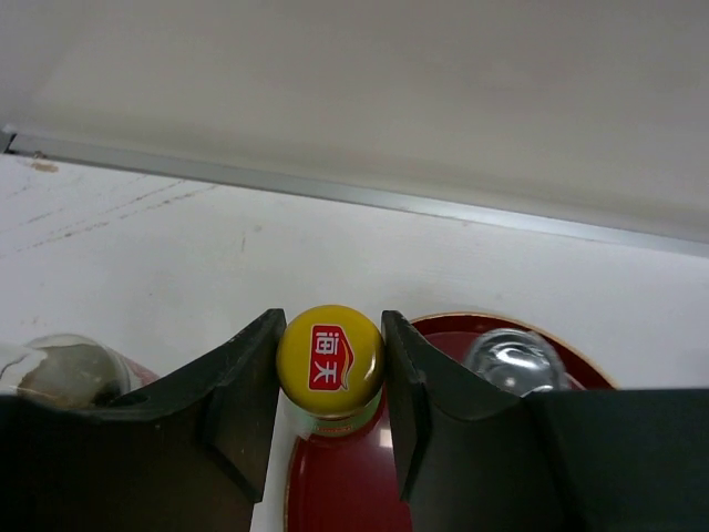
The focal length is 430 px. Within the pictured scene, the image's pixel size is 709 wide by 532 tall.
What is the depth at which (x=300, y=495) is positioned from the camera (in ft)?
1.08

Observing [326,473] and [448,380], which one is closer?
[448,380]

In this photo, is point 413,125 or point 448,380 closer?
point 448,380

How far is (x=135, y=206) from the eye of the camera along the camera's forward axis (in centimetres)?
44.6

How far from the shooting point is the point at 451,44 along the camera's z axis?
30.3cm

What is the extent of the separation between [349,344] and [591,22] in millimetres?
279

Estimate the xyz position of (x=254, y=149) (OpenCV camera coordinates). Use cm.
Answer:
(-9.9, -13.2, 46.4)

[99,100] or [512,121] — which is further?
[99,100]

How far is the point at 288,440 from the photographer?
35.6 centimetres

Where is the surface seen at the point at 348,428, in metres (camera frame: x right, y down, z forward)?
(0.001, 0.046, 0.127)

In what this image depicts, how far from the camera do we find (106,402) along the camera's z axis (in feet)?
0.69

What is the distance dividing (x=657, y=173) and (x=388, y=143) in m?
0.24

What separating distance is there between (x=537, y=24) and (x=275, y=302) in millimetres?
299

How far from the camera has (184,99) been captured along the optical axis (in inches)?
15.95

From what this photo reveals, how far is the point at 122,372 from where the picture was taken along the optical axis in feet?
0.73

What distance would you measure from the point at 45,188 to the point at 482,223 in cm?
46.2

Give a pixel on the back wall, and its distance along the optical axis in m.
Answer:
(388,89), 0.350 m

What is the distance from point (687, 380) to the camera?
0.39 metres
